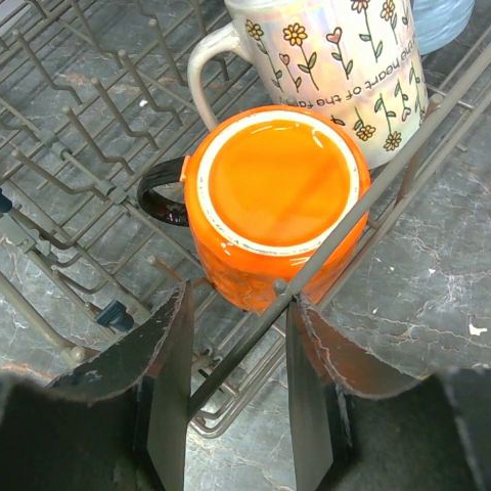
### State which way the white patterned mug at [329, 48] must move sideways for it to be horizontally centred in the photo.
left

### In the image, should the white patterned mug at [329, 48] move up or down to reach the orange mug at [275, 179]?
down

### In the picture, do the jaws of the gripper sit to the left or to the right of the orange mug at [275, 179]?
left

